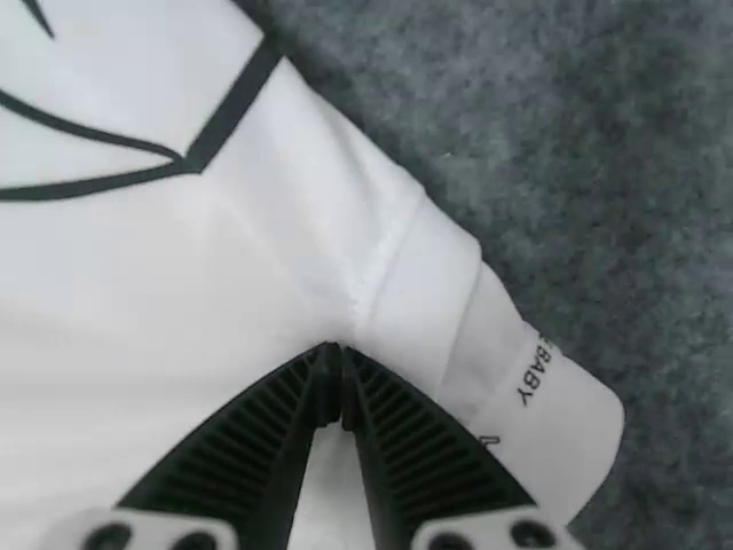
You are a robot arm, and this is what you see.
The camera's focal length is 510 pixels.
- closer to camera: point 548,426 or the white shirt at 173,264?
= white shirt at 173,264
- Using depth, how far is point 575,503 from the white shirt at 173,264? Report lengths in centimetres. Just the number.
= 12.0
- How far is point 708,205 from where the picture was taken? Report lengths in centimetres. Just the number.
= 13.3
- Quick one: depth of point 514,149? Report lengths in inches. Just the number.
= 4.8
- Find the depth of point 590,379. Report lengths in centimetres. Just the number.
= 13.6
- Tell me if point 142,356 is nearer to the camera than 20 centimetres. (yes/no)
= Yes
